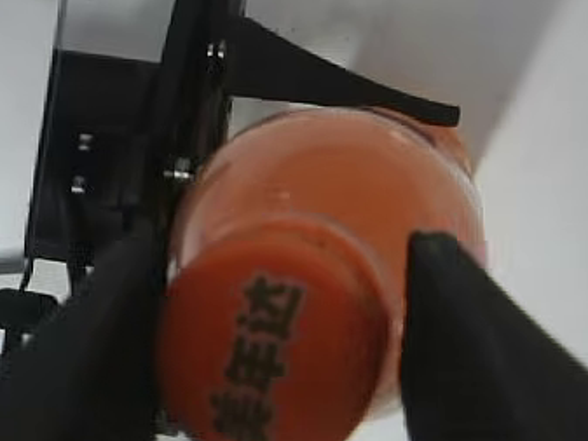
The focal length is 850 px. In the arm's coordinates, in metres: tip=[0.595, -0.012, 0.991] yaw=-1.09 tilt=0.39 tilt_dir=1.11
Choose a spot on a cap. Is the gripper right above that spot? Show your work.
Cap: pixel (276, 340)
Where the gripper would land: (285, 304)
Gap right in the picture ≈ 0.002 m
Gap up in the picture ≈ 0.001 m
Picture right, in the arm's axes = (cos(yaw), sin(yaw)) = (cos(-1.09), sin(-1.09)) = (0.462, -0.887)
Picture up, in the arm's axes = (-sin(yaw), cos(yaw)) = (0.887, 0.462)
Move = gap right * picture right + gap up * picture up = 0.002 * (0.462, -0.887) + 0.001 * (0.887, 0.462) = (0.002, -0.001) m
Target = tip + move = (0.595, -0.012) + (0.002, -0.001) = (0.597, -0.013) m
Distance to move = sqrt(0.002^2 + (-0.001)^2) = 0.002 m
Lined up (within 0.02 m)? 0.002 < 0.02, so yes
